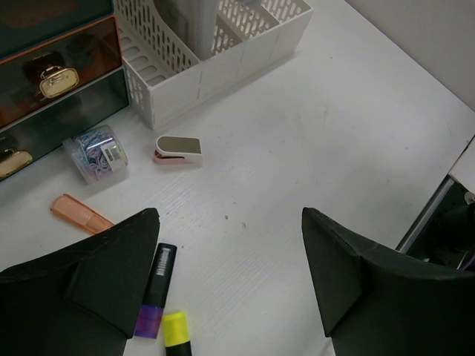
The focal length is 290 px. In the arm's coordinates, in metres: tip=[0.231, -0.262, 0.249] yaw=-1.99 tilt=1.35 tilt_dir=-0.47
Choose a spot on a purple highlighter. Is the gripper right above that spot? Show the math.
Purple highlighter: at (156, 289)
Where the gripper would land: (194, 277)
Offset right in the image ≈ -0.043 m
Offset up in the image ≈ -0.017 m
Image right, in the arm's axes = (cos(yaw), sin(yaw)) = (cos(-1.99), sin(-1.99)) = (-0.407, -0.913)
Image up, in the arm's axes = (-sin(yaw), cos(yaw)) = (0.913, -0.407)
Move = offset right · image right + offset up · image up = -0.043 · (-0.407, -0.913) + (-0.017) · (0.913, -0.407) = (0.002, 0.046) m
New position = tip + move = (0.231, -0.262) + (0.002, 0.046) = (0.233, -0.216) m
Distance to move = √(0.002² + 0.046²) = 0.046 m
Lined up (within 0.02 m)? 0.046 ≥ 0.02, so no
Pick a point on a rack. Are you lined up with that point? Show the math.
Rack: at (223, 63)
Where the gripper would land: (194, 277)
Offset right in the image ≈ 0.017 m
Offset up in the image ≈ 0.282 m
Image right, in the arm's axes = (cos(yaw), sin(yaw)) = (cos(-1.99), sin(-1.99)) = (-0.407, -0.913)
Image up, in the arm's axes = (-sin(yaw), cos(yaw)) = (0.913, -0.407)
Move = offset right · image right + offset up · image up = 0.017 · (-0.407, -0.913) + 0.282 · (0.913, -0.407) = (0.251, -0.130) m
New position = tip + move = (0.231, -0.262) + (0.251, -0.130) = (0.482, -0.392) m
Distance to move = √(0.251² + (-0.130)²) = 0.283 m
Lined up (within 0.02 m)? 0.283 ≥ 0.02, so no
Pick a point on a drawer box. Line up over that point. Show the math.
Drawer box: at (52, 73)
Where the gripper would land: (194, 277)
Offset right in the image ≈ -0.158 m
Offset up in the image ≈ 0.166 m
Image right, in the arm's axes = (cos(yaw), sin(yaw)) = (cos(-1.99), sin(-1.99)) = (-0.407, -0.913)
Image up, in the arm's axes = (-sin(yaw), cos(yaw)) = (0.913, -0.407)
Move = offset right · image right + offset up · image up = -0.158 · (-0.407, -0.913) + 0.166 · (0.913, -0.407) = (0.216, 0.077) m
New position = tip + move = (0.231, -0.262) + (0.216, 0.077) = (0.447, -0.185) m
Distance to move = √(0.216² + 0.077²) = 0.229 m
Lined up before the move (within 0.02 m)? 0.229 ≥ 0.02, so no
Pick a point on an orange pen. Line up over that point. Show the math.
Orange pen: at (79, 214)
Where the gripper would land: (194, 277)
Offset right in the image ≈ -0.142 m
Offset up in the image ≈ 0.066 m
Image right, in the arm's axes = (cos(yaw), sin(yaw)) = (cos(-1.99), sin(-1.99)) = (-0.407, -0.913)
Image up, in the arm's axes = (-sin(yaw), cos(yaw)) = (0.913, -0.407)
Move = offset right · image right + offset up · image up = -0.142 · (-0.407, -0.913) + 0.066 · (0.913, -0.407) = (0.118, 0.103) m
New position = tip + move = (0.231, -0.262) + (0.118, 0.103) = (0.349, -0.159) m
Distance to move = √(0.118² + 0.103²) = 0.157 m
Lined up before the move (within 0.02 m)? 0.157 ≥ 0.02, so no
